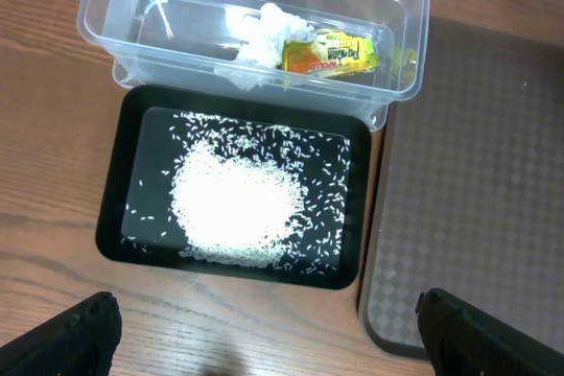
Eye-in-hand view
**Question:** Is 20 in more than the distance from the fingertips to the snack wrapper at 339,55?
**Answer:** Yep

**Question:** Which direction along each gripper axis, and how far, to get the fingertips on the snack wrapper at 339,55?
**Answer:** Right 3.4 in; up 1.4 in; forward 14.3 in

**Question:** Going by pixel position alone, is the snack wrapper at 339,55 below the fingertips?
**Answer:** Nope

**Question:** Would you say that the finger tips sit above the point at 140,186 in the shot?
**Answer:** Nope

